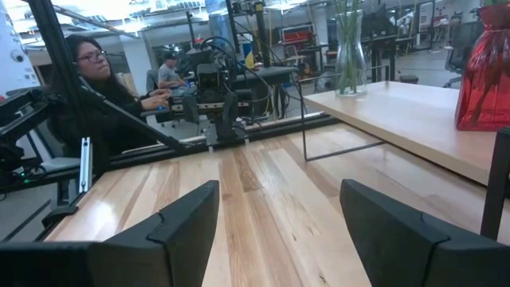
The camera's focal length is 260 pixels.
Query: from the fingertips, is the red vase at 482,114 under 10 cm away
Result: No
